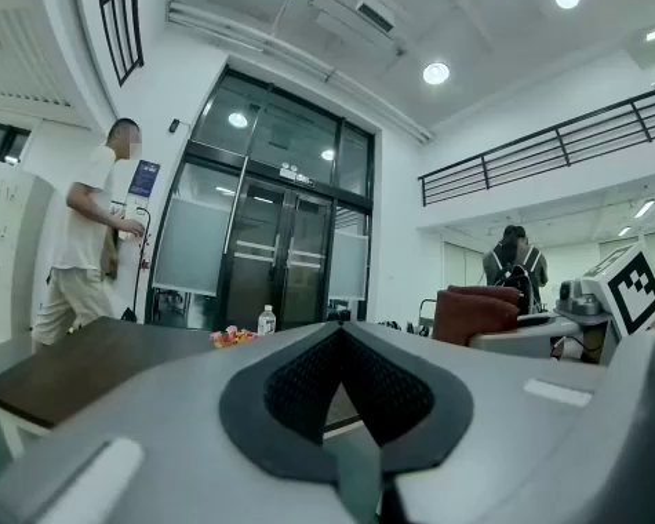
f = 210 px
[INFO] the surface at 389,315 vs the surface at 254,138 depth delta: 0.93m.
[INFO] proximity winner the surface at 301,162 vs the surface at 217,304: The surface at 217,304.
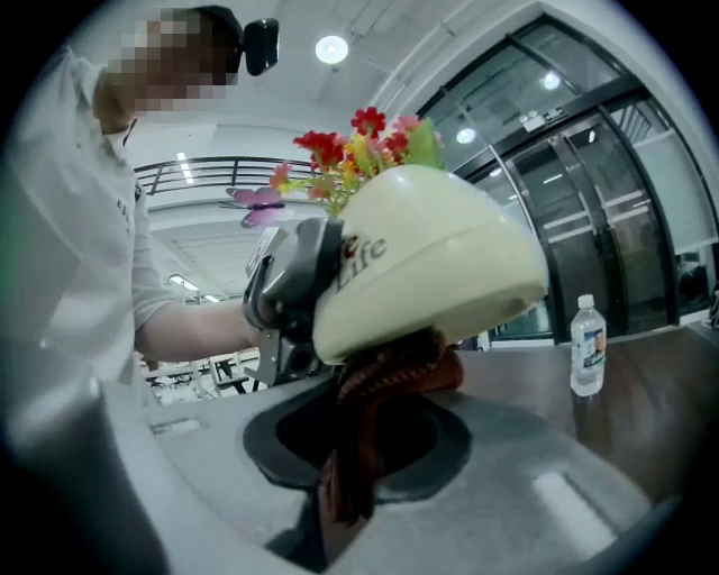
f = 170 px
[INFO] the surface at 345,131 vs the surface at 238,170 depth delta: 1.01m.
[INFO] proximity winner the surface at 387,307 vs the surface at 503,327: The surface at 387,307.
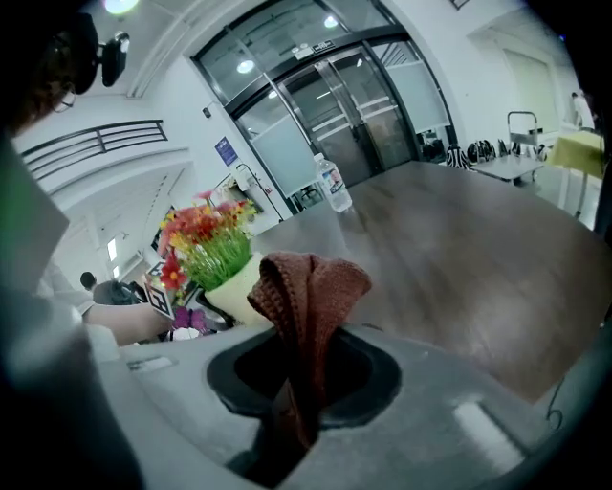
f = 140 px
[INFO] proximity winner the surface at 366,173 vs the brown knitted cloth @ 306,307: The brown knitted cloth @ 306,307.
